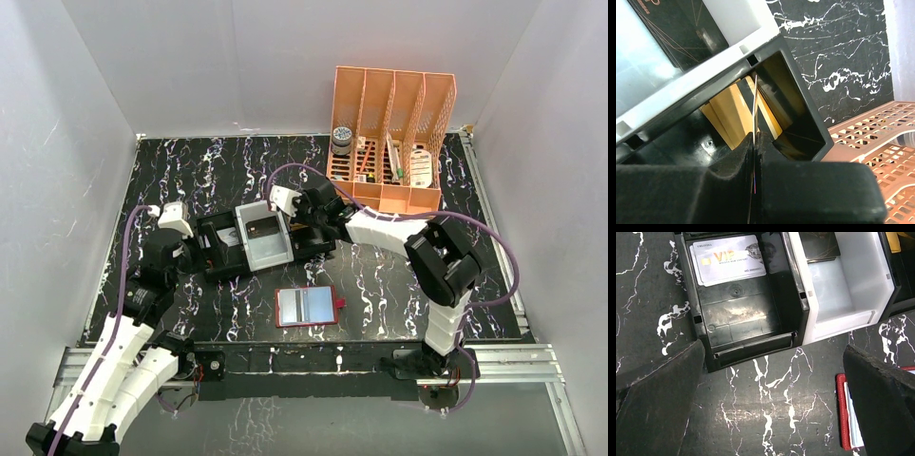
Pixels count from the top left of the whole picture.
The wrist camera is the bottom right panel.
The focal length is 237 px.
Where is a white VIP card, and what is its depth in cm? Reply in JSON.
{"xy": [731, 258], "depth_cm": 31.3}
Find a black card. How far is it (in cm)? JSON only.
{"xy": [820, 240], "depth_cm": 35.4}
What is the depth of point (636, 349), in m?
0.274
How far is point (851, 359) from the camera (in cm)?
13.3
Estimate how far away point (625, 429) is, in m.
0.073
